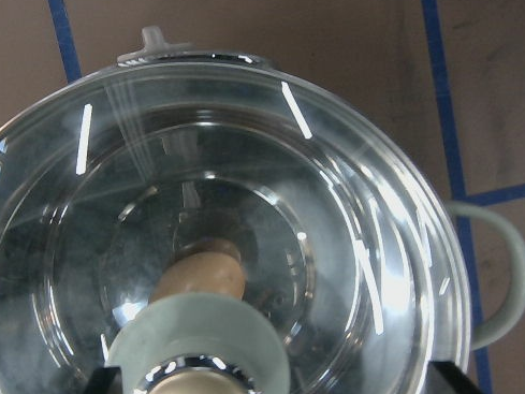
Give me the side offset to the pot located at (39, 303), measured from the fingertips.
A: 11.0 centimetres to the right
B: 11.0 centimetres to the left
B
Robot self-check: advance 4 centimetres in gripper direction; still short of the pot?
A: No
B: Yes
B
